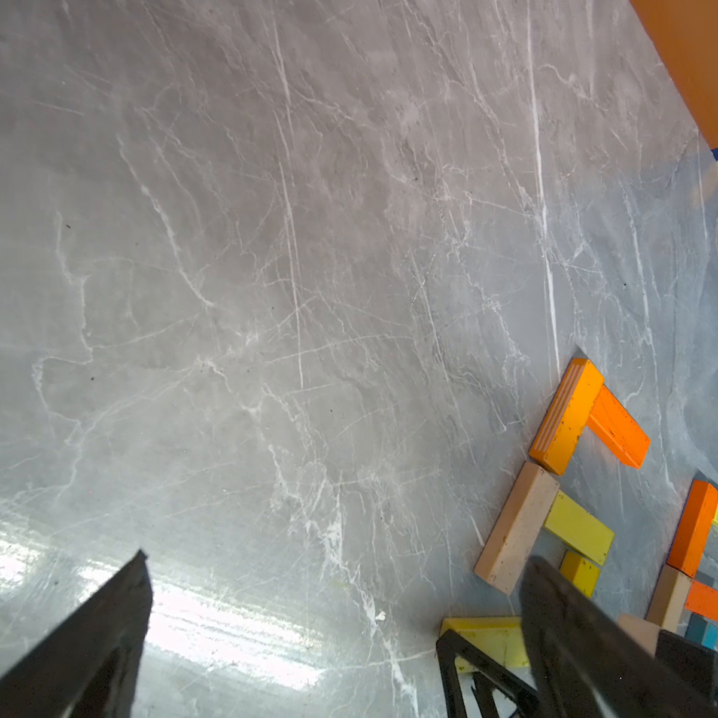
- the block at (x=533, y=495) measured width: 0.03 m
- the block at (x=533, y=495) real-world length: 0.09 m
